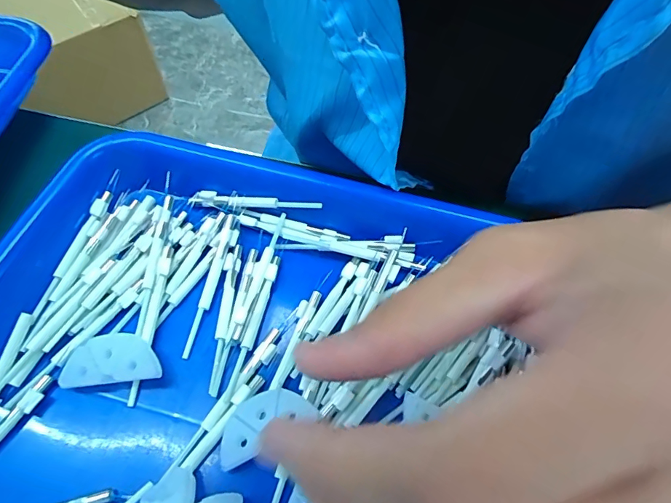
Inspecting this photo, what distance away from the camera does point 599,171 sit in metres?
0.198

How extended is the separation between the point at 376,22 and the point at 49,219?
0.165 metres

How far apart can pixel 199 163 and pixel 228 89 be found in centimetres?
115.2

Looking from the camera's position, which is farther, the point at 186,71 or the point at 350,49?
the point at 186,71

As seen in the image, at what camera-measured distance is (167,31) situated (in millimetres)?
1357

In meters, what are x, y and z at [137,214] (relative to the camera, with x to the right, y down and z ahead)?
(-0.101, -0.019, 0.220)

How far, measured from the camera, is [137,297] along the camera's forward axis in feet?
0.643

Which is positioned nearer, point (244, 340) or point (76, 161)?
point (244, 340)

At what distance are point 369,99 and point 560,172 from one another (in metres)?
0.104

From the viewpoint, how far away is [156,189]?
22.8 centimetres

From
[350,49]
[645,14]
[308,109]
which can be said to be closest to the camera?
[645,14]

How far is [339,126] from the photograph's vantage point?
0.213m

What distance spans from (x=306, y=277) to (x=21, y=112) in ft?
0.636

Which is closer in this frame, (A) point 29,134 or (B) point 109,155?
(B) point 109,155

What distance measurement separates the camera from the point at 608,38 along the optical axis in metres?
0.137

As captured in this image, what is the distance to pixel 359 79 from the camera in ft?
0.560

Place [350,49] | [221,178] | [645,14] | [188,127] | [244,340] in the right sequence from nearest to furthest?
[645,14] < [350,49] < [244,340] < [221,178] < [188,127]

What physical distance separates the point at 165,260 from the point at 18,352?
6.8 centimetres

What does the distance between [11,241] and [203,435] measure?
0.381 ft

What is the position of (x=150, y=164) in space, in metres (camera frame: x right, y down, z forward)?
(-0.098, -0.046, 0.228)

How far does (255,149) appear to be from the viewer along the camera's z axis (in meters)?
1.172

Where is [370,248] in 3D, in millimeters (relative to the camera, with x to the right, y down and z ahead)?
(17, -2, 212)

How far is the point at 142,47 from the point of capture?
113.4cm
